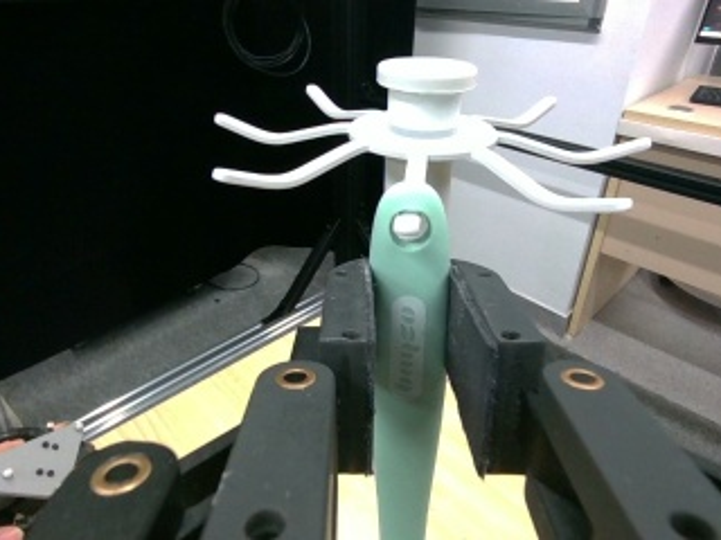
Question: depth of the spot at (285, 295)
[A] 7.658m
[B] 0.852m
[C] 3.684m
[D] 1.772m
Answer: [D] 1.772m

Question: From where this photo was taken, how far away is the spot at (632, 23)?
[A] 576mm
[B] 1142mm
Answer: [B] 1142mm

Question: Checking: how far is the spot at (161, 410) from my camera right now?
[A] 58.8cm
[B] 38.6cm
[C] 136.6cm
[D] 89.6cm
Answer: [A] 58.8cm

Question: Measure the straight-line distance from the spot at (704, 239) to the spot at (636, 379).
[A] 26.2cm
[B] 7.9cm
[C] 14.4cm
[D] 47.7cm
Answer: [D] 47.7cm

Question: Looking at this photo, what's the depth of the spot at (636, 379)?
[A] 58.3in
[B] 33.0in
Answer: [A] 58.3in

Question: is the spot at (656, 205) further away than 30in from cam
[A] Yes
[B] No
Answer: [A] Yes

